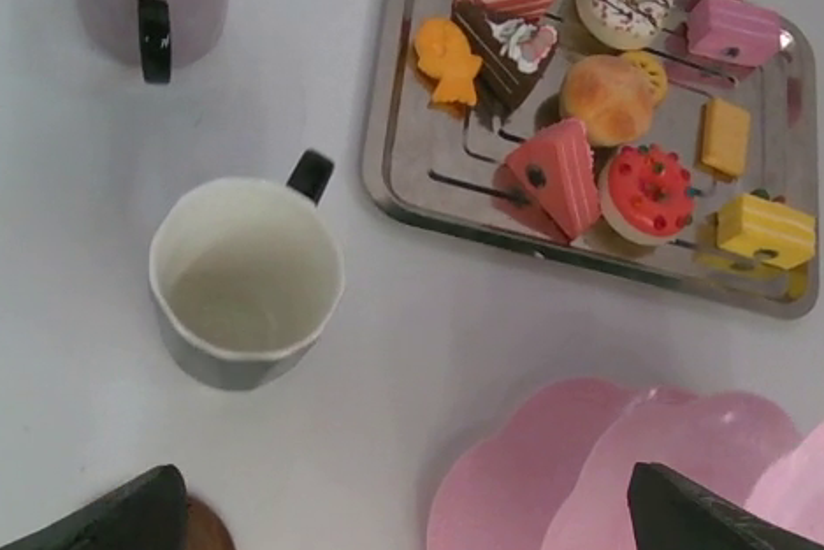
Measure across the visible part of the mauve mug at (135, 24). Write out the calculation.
Real size ≈ 7.6 cm
Edges: (85, 24), (224, 24)
Size in the image = 224 − 85 = 139 px
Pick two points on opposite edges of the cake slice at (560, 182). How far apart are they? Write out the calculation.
Real size ≈ 4.5 cm
Edges: (536, 201), (593, 157)
Size in the image = √((593 − 536)² + (201 − 157)²) = 72 px
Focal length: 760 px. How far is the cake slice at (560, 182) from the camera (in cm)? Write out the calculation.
Depth = focal length × real size / size in the image = 760 × 4.5 / 72 = 47.5 cm
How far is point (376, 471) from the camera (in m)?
0.44
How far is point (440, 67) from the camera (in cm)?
49.3
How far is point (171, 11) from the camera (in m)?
0.39
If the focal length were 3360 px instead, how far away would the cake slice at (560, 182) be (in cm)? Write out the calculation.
Depth = focal length × real size / size in the image = 3360 × 4.5 / 72 = 210.0 cm
